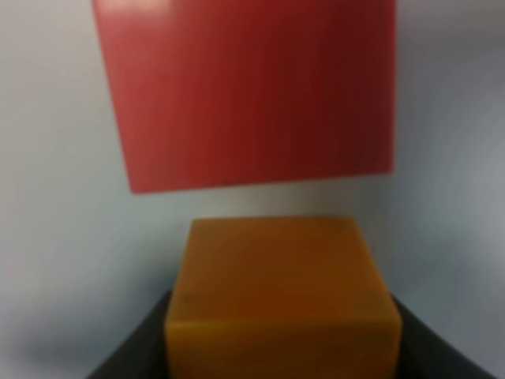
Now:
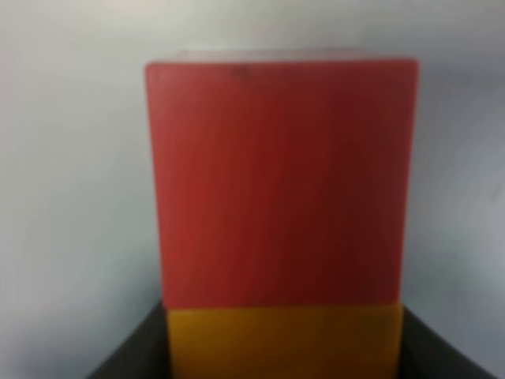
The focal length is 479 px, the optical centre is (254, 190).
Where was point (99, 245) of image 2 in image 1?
[75, 174]
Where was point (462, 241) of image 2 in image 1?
[463, 151]
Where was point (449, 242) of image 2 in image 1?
[448, 153]
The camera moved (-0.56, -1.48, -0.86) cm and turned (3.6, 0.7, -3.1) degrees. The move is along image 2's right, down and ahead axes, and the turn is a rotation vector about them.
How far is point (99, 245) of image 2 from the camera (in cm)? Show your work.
Same point in image 1: (75, 174)
Lens distortion: small
Corrected for the turn = (75, 174) rotated by (-3.6, -0.7, 3.1) degrees = (69, 194)
Disparity in y = 194 - 245 = -51 px
Pixels from centre = 194 - 190 = 4 px
Depth = (focal length * move down - pixels from centre * move ahead) / disparity = (479 * (-1.48) - 4 * (-0.86)) / (-51) = (-708.92 - (-3.44)) / (-51) = -705.48 / (-51) = 13.8 cm
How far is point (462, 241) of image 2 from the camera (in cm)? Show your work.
Same point in image 1: (463, 151)
Lens distortion: small
Corrected for the turn = (463, 151) rotated by (-3.6, -0.7, 3.1) degrees = (457, 192)
Disparity in y = 192 - 241 = -49 px
Pixels from centre = 192 - 190 = 2 px
Depth = (focal length * move down - pixels from centre * move ahead) / disparity = (479 * (-1.48) - 2 * (-0.86)) / (-49) = (-708.92 - (-1.72)) / (-49) = -707.2 / (-49) = 14.4 cm
